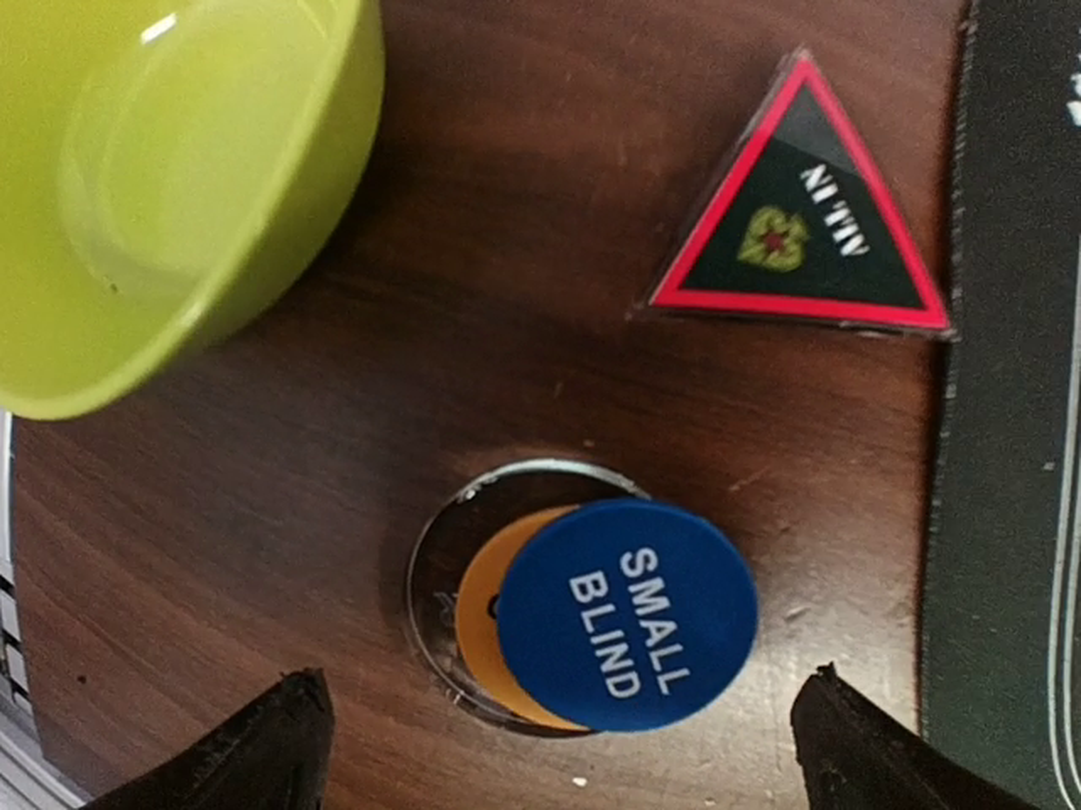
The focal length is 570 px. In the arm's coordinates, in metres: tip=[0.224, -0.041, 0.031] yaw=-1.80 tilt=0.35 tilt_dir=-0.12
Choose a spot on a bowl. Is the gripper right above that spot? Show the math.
Bowl: pixel (186, 139)
Where the gripper would land: (563, 696)
Offset right in the image: about -0.087 m
Offset up in the image: about 0.116 m
Image right, in the arm's axes = (cos(yaw), sin(yaw)) = (cos(-1.80), sin(-1.80)) = (-0.227, -0.974)
Image up, in the arm's axes = (-sin(yaw), cos(yaw)) = (0.974, -0.227)
Move = offset right * image right + offset up * image up = -0.087 * (-0.227, -0.974) + 0.116 * (0.974, -0.227) = (0.133, 0.058) m
Target = tip + move = (0.224, -0.041) + (0.133, 0.058) = (0.357, 0.017) m
Distance to move = sqrt(0.133^2 + 0.058^2) = 0.145 m
Lined up (within 0.02 m)? 0.145 >= 0.02, so no
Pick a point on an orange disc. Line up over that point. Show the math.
Orange disc: pixel (478, 591)
Where the gripper would land: (563, 696)
Offset right in the image: about -0.017 m
Offset up in the image: about 0.019 m
Image right, in the arm's axes = (cos(yaw), sin(yaw)) = (cos(-1.80), sin(-1.80)) = (-0.227, -0.974)
Image up, in the arm's axes = (-sin(yaw), cos(yaw)) = (0.974, -0.227)
Move = offset right * image right + offset up * image up = -0.017 * (-0.227, -0.974) + 0.019 * (0.974, -0.227) = (0.022, 0.012) m
Target = tip + move = (0.224, -0.041) + (0.022, 0.012) = (0.246, -0.029) m
Distance to move = sqrt(0.022^2 + 0.012^2) = 0.025 m
Already lined up (within 0.02 m)? 0.025 >= 0.02, so no
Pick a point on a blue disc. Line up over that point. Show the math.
Blue disc: pixel (629, 603)
Where the gripper would land: (563, 696)
Offset right in the image: about 0.012 m
Offset up in the image: about 0.019 m
Image right, in the arm's axes = (cos(yaw), sin(yaw)) = (cos(-1.80), sin(-1.80)) = (-0.227, -0.974)
Image up, in the arm's axes = (-sin(yaw), cos(yaw)) = (0.974, -0.227)
Move = offset right * image right + offset up * image up = 0.012 * (-0.227, -0.974) + 0.019 * (0.974, -0.227) = (0.016, -0.016) m
Target = tip + move = (0.224, -0.041) + (0.016, -0.016) = (0.240, -0.057) m
Distance to move = sqrt(0.016^2 + (-0.016)^2) = 0.023 m
Already lined up (within 0.02 m)? 0.023 >= 0.02, so no
